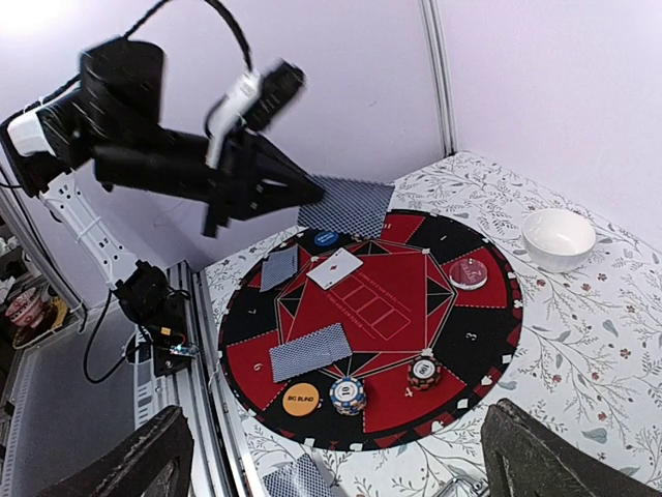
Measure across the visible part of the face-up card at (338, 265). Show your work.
True size ≈ 8.3 cm
Opposite edges: (317, 282), (353, 255)
Size in the image = sqrt((353 - 317)^2 + (282 - 255)^2) = 45 px
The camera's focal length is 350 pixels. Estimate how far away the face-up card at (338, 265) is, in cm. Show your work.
Depth = focal length * true size / size in the image = 350 * 8.3 / 45 = 64.6 cm
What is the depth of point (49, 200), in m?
0.39
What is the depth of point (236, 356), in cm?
50.9
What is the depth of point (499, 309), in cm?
45.5
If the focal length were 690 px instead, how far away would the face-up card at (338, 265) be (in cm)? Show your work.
Depth = focal length * true size / size in the image = 690 * 8.3 / 45 = 127.3 cm
